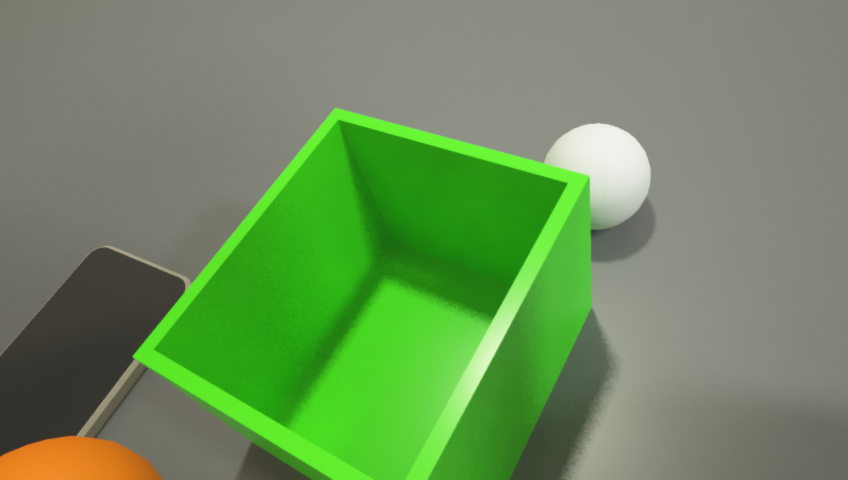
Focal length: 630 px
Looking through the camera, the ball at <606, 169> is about 23.4 cm away.
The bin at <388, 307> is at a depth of 26.4 cm.
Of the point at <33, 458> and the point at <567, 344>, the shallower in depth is the point at <33, 458>.
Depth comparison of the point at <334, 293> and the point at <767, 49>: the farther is the point at <767, 49>.
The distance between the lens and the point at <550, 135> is 30.3 cm.
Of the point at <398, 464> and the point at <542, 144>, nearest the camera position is the point at <398, 464>.
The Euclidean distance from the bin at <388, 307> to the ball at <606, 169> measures 10.4 cm.
